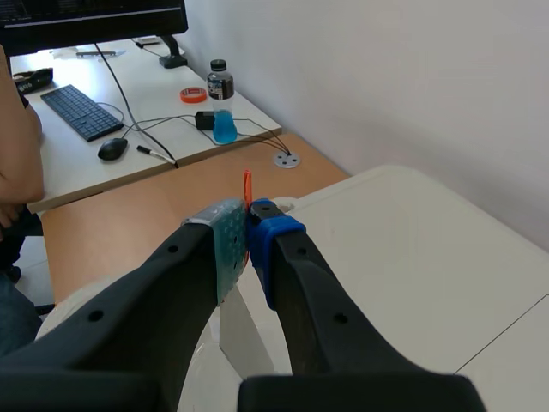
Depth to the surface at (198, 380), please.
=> 0.296m
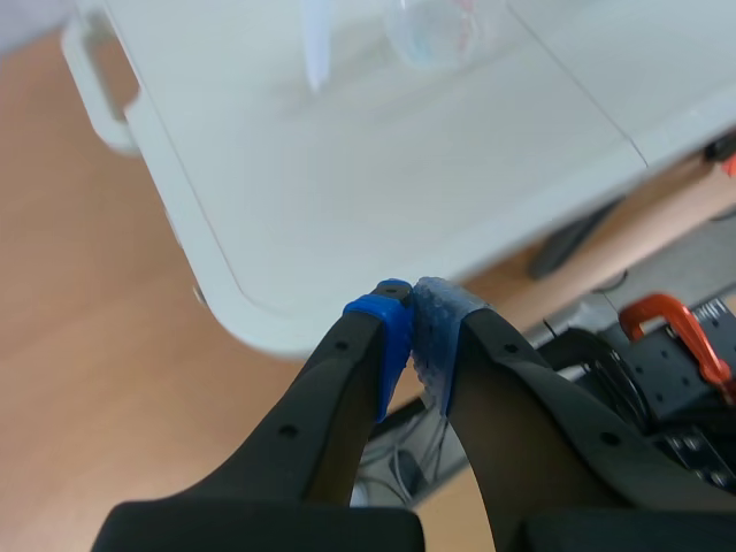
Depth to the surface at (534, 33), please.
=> 0.305m
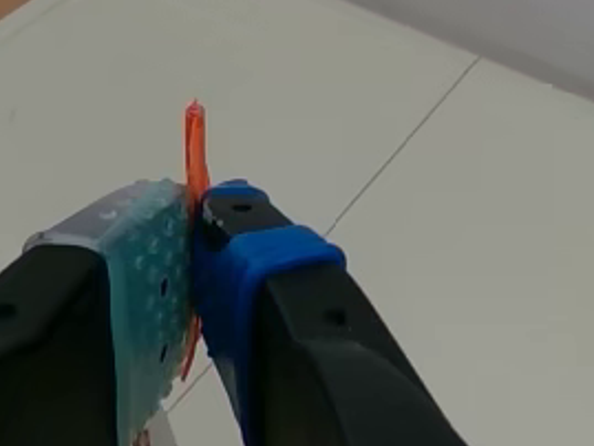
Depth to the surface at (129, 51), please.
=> 0.532m
